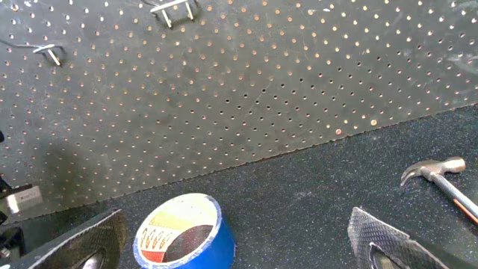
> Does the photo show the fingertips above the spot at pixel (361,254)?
yes
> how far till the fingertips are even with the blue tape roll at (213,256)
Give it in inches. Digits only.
2.7
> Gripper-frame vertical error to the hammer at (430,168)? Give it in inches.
3.0 down
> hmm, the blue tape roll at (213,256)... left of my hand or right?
left
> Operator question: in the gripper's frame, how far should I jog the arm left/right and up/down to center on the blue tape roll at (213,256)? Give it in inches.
0.9 left / 4.9 down
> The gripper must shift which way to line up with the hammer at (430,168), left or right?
right
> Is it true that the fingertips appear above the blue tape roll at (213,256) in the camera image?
yes
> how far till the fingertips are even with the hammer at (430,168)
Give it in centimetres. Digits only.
13.8
